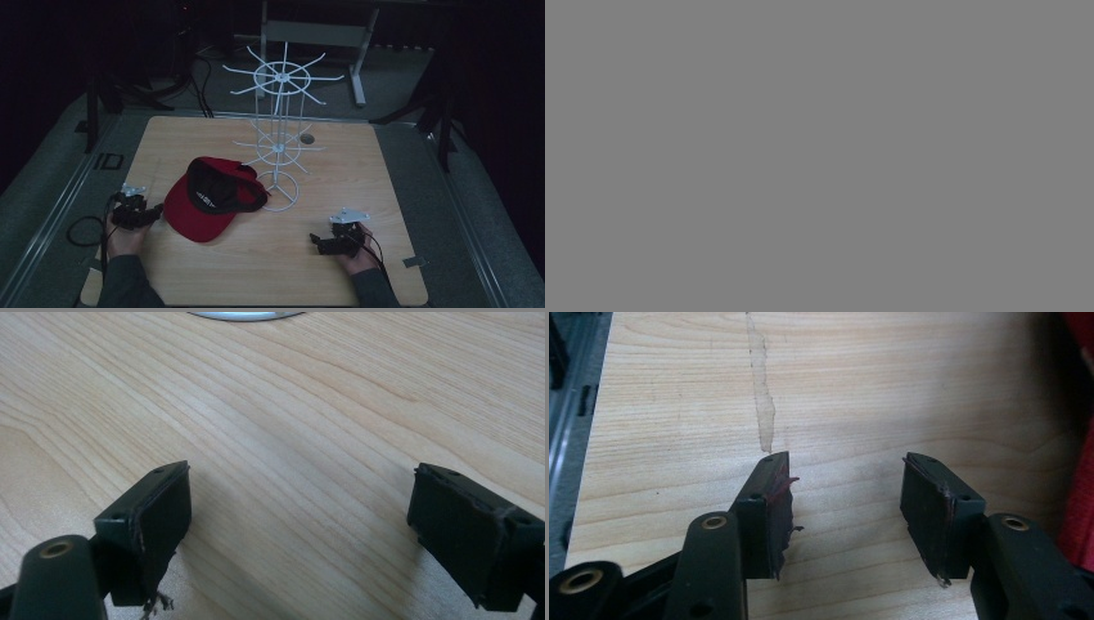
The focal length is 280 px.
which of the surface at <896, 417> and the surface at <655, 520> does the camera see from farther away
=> the surface at <896, 417>
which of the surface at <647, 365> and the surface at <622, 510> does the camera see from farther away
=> the surface at <647, 365>
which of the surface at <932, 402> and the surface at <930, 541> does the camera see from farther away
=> the surface at <932, 402>
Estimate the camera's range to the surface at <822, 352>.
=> 150 millimetres
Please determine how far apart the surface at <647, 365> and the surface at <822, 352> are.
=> 91 millimetres
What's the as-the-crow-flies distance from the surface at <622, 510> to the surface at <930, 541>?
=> 116 millimetres
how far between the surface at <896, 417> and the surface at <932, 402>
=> 22 millimetres
